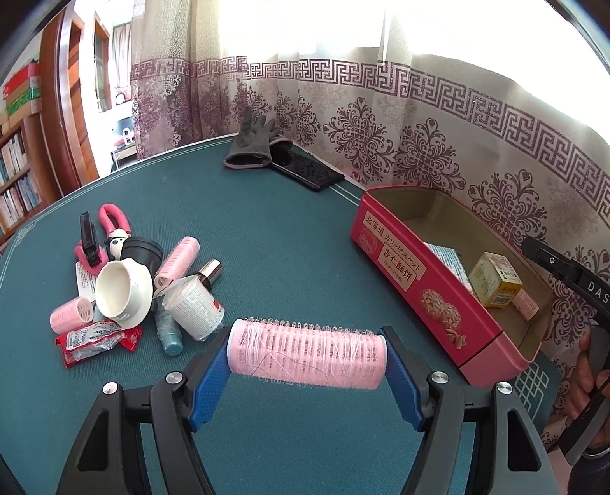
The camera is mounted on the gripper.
point 181,127 distance from lens: 50.8 centimetres
point-to-point distance point 297,253–point 209,77: 54.8 centimetres
point 297,253/point 290,350 closer to camera: point 290,350
point 209,77 depth value: 47.0 centimetres
point 325,141 depth from viewpoint: 44.9 centimetres
viewer distance to point 164,164: 43.6 centimetres
point 428,278 camera distance: 18.9 centimetres
distance point 164,164 to point 428,278: 52.7 centimetres
